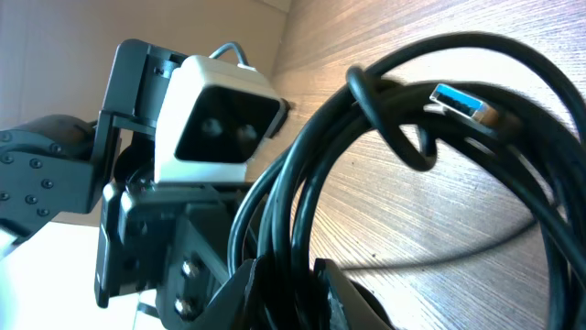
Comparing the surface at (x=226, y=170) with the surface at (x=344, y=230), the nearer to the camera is the surface at (x=226, y=170).
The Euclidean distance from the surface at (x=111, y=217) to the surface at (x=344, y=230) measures 30 cm.
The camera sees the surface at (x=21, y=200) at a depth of 18 cm.
